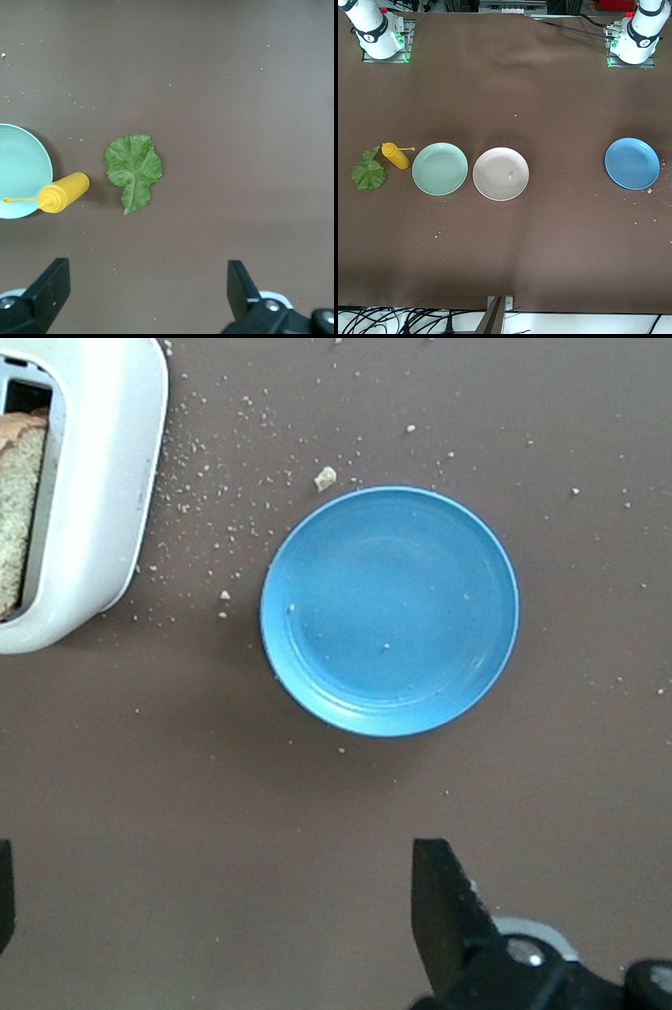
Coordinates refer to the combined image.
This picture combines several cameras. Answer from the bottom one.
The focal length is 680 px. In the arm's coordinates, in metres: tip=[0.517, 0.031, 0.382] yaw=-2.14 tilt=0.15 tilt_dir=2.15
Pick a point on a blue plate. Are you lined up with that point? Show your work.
Blue plate: at (388, 608)
Spot straight below the gripper: (272, 573)
Offset right in the image ≈ 0.091 m
Offset up in the image ≈ -0.032 m
Image right, in the arm's axes = (cos(yaw), sin(yaw)) = (cos(-2.14), sin(-2.14)) = (-0.539, -0.842)
Image up, in the arm's axes = (-sin(yaw), cos(yaw)) = (0.842, -0.539)
Move = offset right × image right + offset up × image up = 0.091 × (-0.539, -0.842) + (-0.032) × (0.842, -0.539) = (-0.076, -0.059) m
Target = tip + move = (0.517, 0.031) + (-0.076, -0.059) = (0.441, -0.028) m
Length of the move = √((-0.076)² + (-0.059)²) = 0.096 m
Lined up (within 0.02 m)? 0.096 ≥ 0.02, so no
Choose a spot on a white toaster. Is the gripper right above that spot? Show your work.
White toaster: at (86, 398)
Spot straight below the gripper: (272, 573)
Offset right in the image ≈ -0.095 m
Offset up in the image ≈ 0.122 m
Image right, in the arm's axes = (cos(yaw), sin(yaw)) = (cos(-2.14), sin(-2.14)) = (-0.539, -0.842)
Image up, in the arm's axes = (-sin(yaw), cos(yaw)) = (0.842, -0.539)
Move = offset right × image right + offset up × image up = -0.095 × (-0.539, -0.842) + 0.122 × (0.842, -0.539) = (0.154, 0.014) m
Target = tip + move = (0.517, 0.031) + (0.154, 0.014) = (0.671, 0.045) m
Length of the move = √(0.154² + 0.014²) = 0.155 m
Lined up (within 0.02 m)? 0.155 ≥ 0.02, so no
